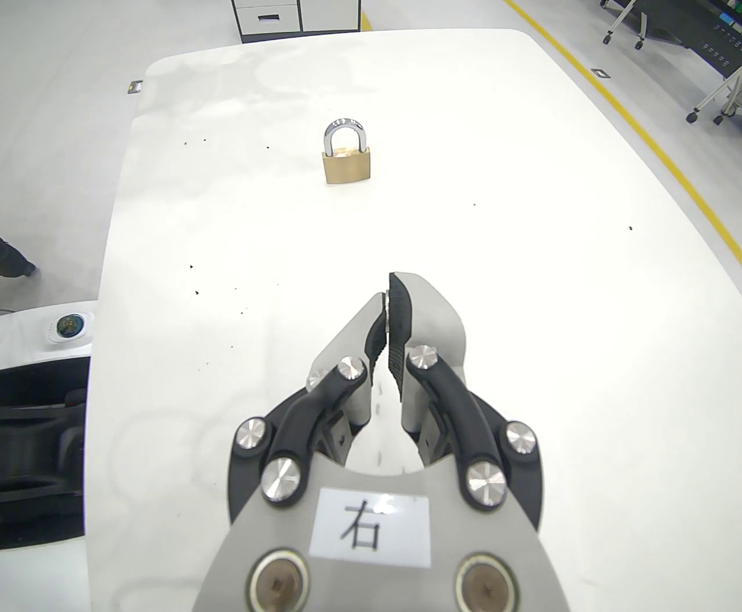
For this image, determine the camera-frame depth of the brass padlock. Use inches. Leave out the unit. 10.2
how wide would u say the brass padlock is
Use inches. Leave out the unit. 1.7
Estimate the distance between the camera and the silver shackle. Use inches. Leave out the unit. 9.4
